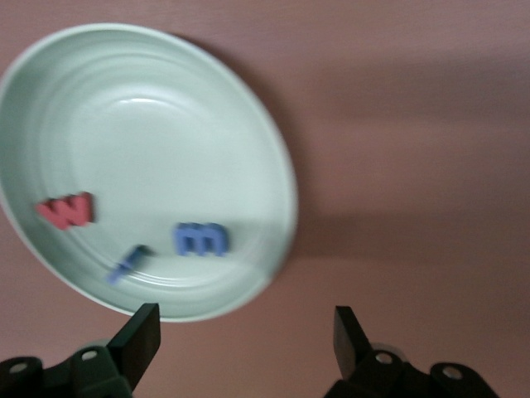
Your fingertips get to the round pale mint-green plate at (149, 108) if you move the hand 6.5 cm left, 11.8 cm up and 4.8 cm forward.
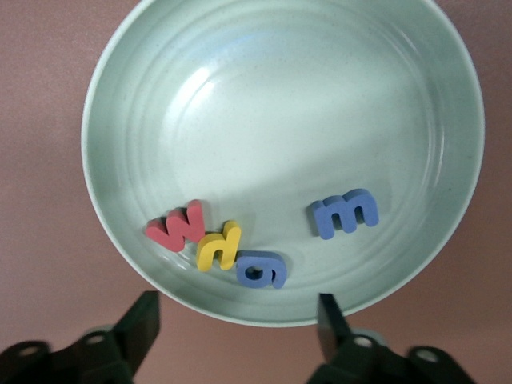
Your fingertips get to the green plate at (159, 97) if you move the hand 4.2 cm left, 11.3 cm up and 0.8 cm forward.
